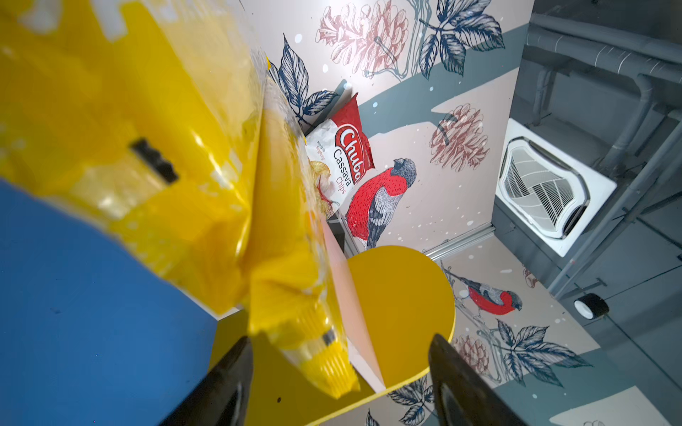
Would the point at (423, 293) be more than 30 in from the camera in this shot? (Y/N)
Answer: N
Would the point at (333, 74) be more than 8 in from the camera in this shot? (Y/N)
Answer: Y
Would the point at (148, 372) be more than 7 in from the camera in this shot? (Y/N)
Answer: Y
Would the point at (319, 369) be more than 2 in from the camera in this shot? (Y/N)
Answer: Y
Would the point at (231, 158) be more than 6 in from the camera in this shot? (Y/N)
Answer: N
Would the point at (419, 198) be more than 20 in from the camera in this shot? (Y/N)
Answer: Y
